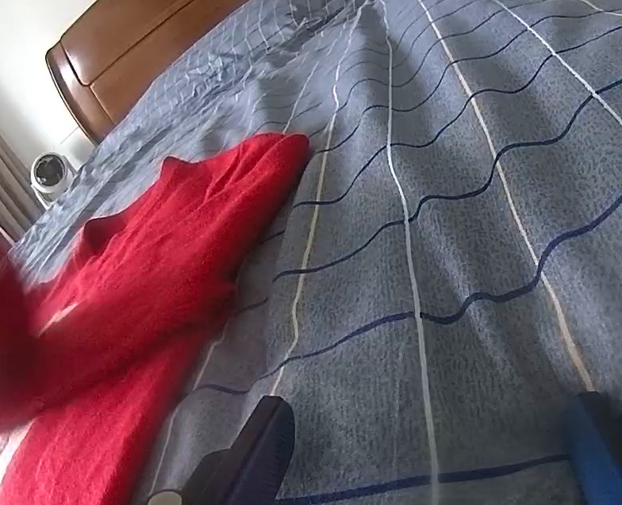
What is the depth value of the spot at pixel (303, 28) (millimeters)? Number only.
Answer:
1161
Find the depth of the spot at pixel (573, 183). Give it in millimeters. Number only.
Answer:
139
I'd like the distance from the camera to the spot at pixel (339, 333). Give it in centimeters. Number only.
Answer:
15.3
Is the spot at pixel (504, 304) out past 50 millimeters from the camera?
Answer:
yes
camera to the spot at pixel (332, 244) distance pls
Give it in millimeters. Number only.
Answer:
205
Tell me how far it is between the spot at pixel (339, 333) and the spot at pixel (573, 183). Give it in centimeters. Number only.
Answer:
8.9
